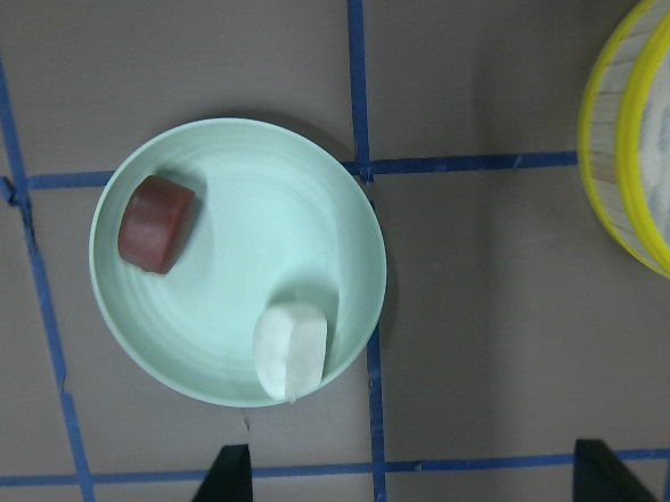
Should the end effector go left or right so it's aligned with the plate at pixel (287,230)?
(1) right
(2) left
(2) left
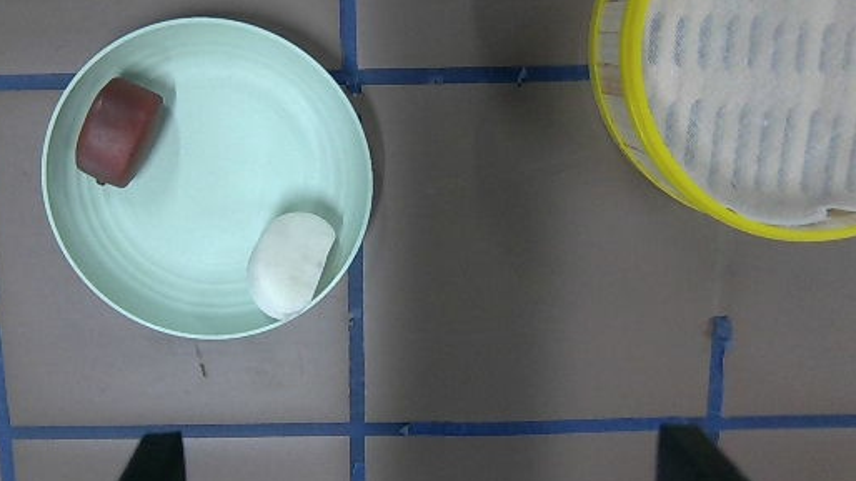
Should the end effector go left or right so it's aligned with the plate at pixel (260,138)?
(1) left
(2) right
(1) left
